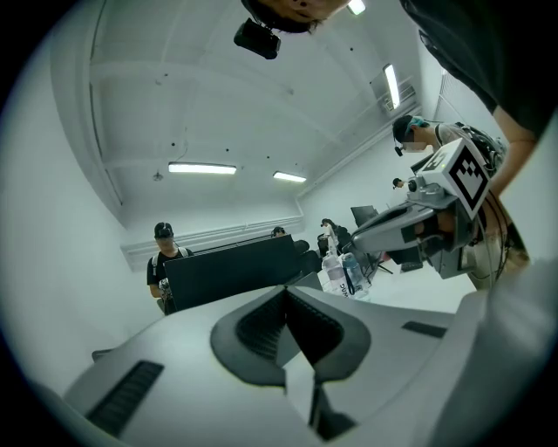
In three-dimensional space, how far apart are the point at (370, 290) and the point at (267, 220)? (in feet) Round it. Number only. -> 13
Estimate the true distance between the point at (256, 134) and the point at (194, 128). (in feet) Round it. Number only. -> 4
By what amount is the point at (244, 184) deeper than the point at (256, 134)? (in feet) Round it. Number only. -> 4
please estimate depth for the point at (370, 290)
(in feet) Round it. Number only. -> 2
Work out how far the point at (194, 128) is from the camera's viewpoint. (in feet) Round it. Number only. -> 6
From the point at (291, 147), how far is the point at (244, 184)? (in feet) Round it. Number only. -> 6
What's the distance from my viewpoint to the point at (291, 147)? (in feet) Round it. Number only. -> 11
